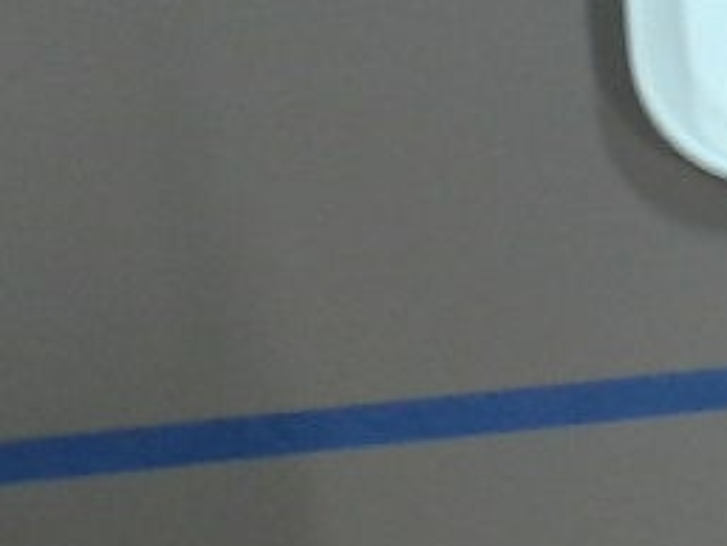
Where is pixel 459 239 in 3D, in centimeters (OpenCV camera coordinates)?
(2.3, -0.8, 31.1)

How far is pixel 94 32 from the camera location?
1.079 feet

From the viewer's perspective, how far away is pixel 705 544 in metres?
0.292

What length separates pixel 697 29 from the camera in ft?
1.023

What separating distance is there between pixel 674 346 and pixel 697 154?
1.76 inches

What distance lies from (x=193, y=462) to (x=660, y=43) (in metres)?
0.144

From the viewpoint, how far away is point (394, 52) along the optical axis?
0.321m

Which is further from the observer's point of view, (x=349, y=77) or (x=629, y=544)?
(x=349, y=77)

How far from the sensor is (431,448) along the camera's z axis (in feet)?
0.990

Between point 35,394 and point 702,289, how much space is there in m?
0.156

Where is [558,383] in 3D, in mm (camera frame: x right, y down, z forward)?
(45, 25, 302)

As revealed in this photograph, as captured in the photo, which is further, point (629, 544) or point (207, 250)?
point (207, 250)

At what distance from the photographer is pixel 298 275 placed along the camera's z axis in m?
0.313

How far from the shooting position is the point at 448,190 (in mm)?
314

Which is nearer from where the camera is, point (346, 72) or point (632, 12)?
point (632, 12)

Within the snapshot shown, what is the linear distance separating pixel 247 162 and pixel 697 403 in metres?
0.120

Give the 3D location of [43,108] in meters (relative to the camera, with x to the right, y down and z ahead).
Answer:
(-0.074, -0.038, 0.326)

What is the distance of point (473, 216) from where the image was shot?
31.2 centimetres

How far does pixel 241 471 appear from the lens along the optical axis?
0.304 m

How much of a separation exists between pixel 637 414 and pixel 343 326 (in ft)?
0.234
